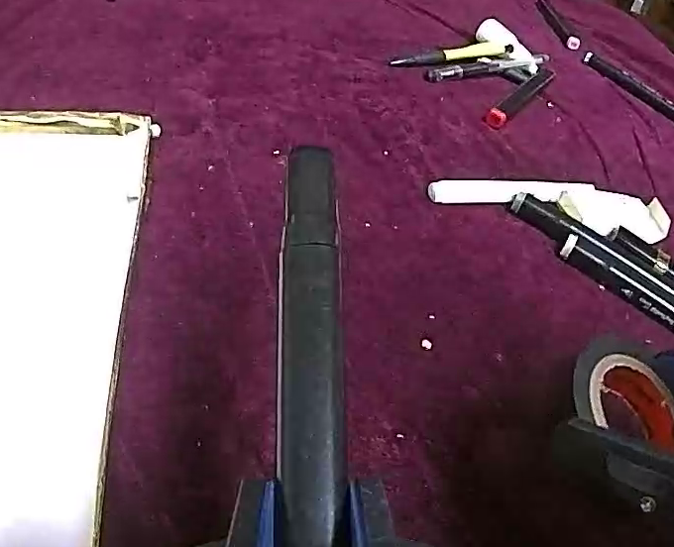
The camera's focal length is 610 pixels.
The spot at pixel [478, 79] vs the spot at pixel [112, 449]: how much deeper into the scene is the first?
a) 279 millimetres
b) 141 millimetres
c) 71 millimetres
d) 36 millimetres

a) 279 millimetres

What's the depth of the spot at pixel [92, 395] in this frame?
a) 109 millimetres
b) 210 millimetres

b) 210 millimetres

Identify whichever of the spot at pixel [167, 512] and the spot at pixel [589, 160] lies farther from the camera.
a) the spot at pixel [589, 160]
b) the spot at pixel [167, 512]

a) the spot at pixel [589, 160]

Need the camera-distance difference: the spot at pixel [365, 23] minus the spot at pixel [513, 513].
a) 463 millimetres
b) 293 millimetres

b) 293 millimetres

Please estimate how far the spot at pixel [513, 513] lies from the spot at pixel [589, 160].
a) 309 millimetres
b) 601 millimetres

a) 309 millimetres

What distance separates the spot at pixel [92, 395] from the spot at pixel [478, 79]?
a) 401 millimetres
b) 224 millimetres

a) 401 millimetres

